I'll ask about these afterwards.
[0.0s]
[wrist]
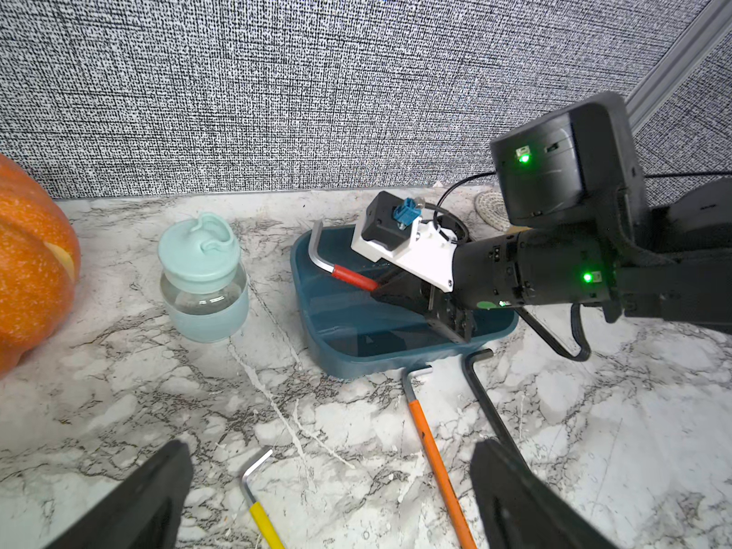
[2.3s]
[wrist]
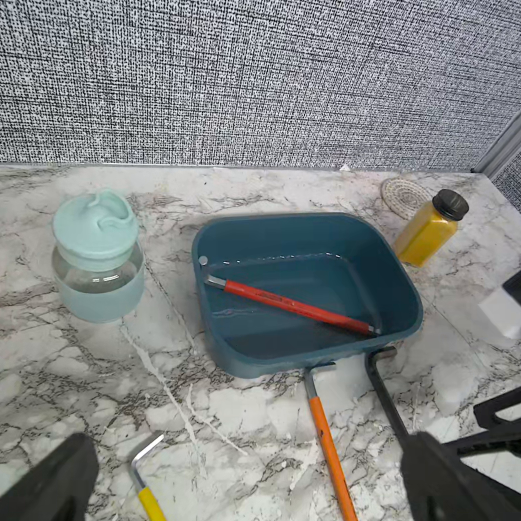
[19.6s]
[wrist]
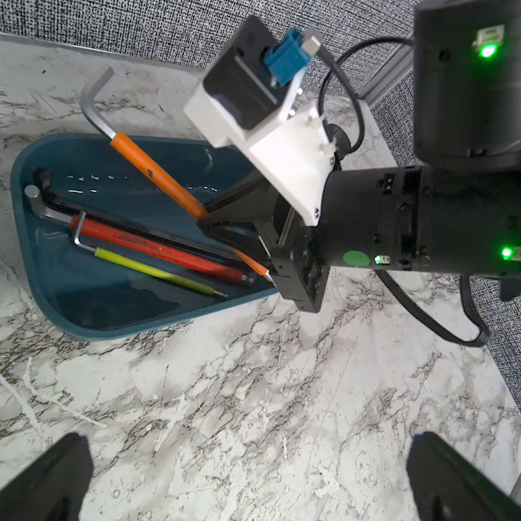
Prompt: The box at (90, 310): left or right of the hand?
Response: left

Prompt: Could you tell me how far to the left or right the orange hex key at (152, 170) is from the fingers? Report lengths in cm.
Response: left by 5.5

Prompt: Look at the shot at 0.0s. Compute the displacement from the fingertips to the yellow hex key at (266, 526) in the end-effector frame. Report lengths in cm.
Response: left by 4.6, down by 17.7, forward by 6.8

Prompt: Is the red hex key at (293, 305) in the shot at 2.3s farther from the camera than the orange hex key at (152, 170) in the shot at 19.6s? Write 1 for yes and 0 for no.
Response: 1

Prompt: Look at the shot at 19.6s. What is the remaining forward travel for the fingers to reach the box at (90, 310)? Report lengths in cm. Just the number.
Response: 17.6

